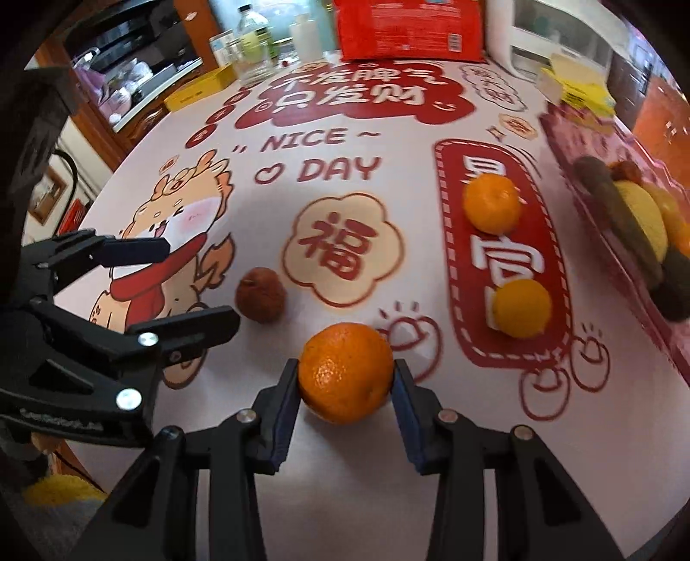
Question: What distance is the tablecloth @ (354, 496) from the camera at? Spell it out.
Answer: eleven centimetres

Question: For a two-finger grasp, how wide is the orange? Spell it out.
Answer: four centimetres

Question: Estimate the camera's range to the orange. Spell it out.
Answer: ten centimetres

